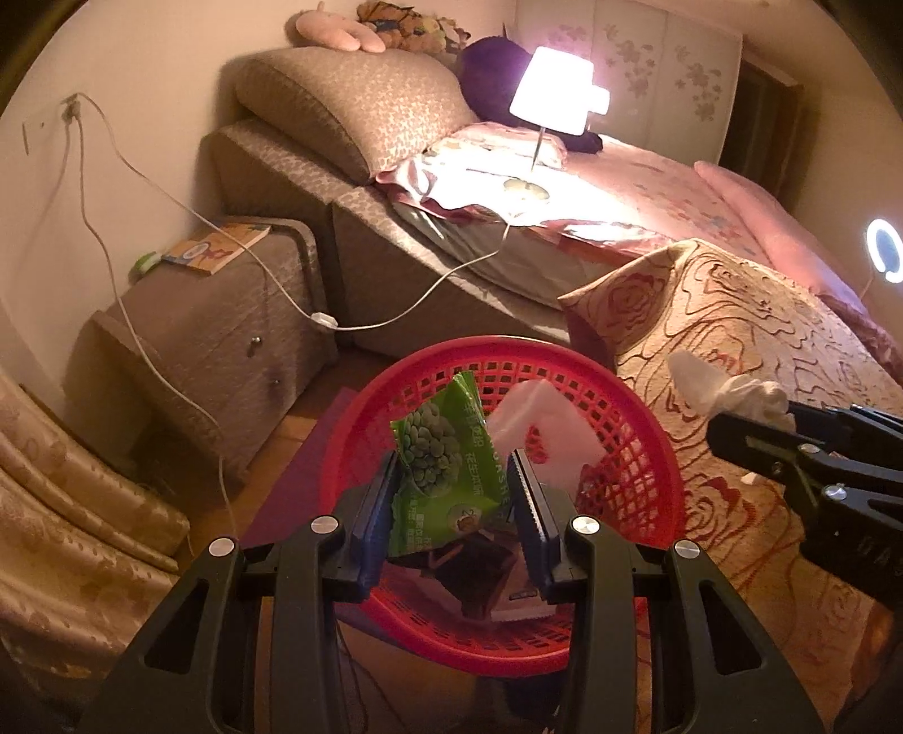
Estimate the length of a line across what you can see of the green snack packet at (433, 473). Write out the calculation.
Physical size ≈ 4.2 cm
Edge pixels: (414, 411), (454, 539)
Size in pixels = √((454 − 414)² + (539 − 411)²) = 134 px
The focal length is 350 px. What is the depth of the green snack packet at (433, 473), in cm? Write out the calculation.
Depth = focal length × physical size ÷ size in pixels = 350 × 4.2 ÷ 134 = 11.0 cm
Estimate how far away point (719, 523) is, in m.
0.126
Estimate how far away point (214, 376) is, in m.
0.542
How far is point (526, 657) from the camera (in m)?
0.113
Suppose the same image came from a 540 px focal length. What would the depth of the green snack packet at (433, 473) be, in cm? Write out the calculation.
Depth = focal length × physical size ÷ size in pixels = 540 × 4.2 ÷ 134 = 16.9 cm
